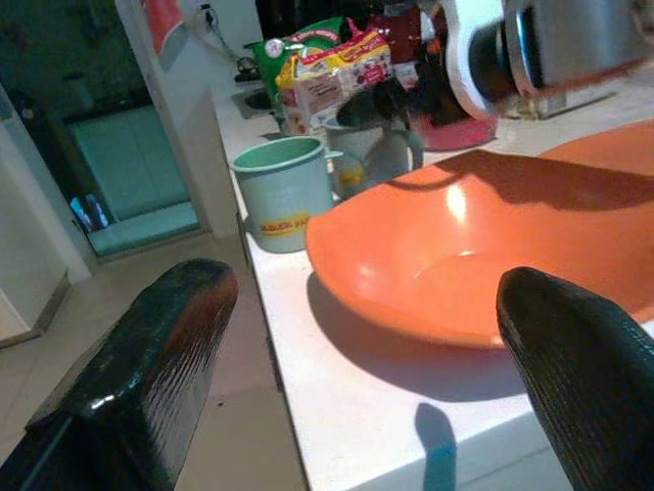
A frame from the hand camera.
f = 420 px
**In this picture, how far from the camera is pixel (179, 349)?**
2.7 in.

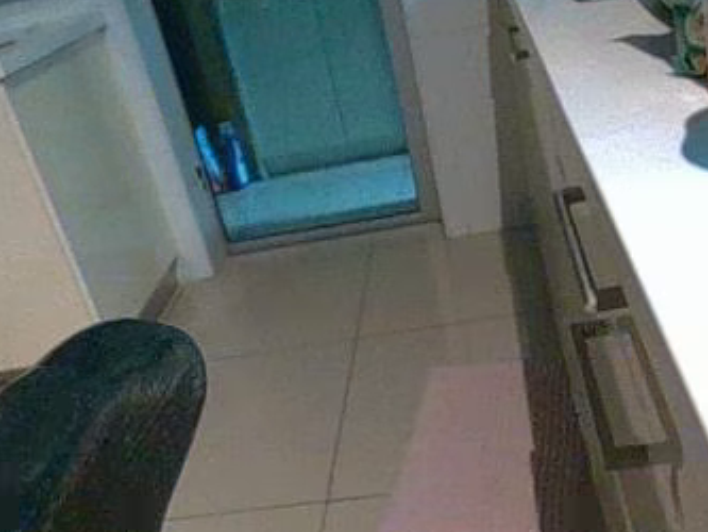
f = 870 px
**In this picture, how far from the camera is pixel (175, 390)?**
3.6 in.

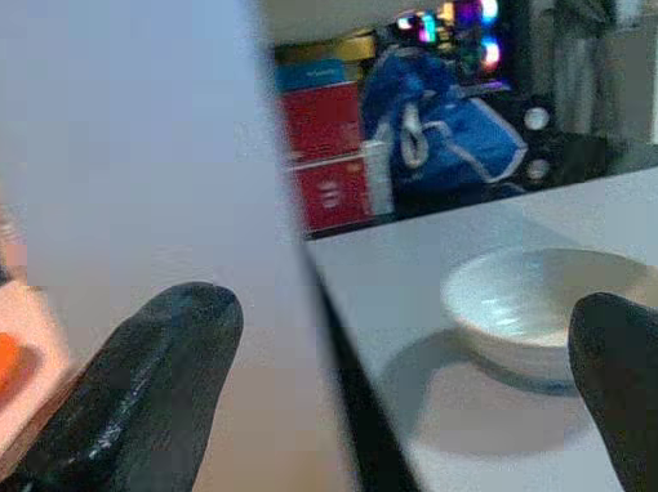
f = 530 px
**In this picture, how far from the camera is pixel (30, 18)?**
5.8 in.

